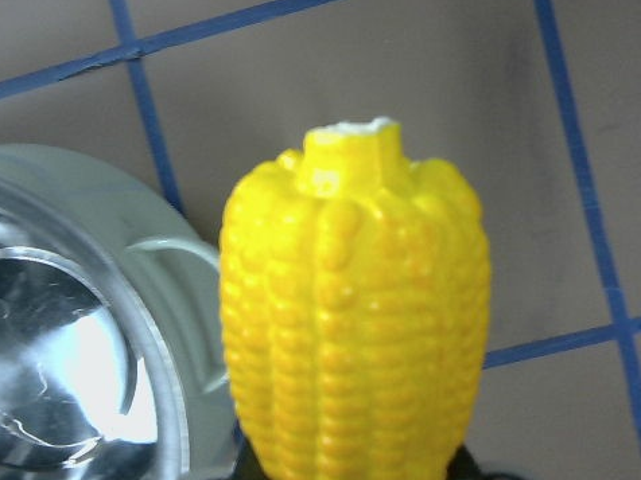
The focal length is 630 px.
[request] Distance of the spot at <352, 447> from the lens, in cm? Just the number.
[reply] 10.8
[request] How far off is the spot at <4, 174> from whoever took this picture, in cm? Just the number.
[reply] 25.2
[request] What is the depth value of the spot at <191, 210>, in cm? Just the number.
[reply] 38.0
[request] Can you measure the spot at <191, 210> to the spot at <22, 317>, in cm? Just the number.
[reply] 11.6
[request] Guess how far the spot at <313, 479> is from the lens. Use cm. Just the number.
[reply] 11.4
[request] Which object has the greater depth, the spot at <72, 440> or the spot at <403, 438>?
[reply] spot at <72, 440>
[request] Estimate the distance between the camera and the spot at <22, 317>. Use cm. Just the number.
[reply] 36.1
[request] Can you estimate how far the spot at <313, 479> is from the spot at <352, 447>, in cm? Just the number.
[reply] 1.2
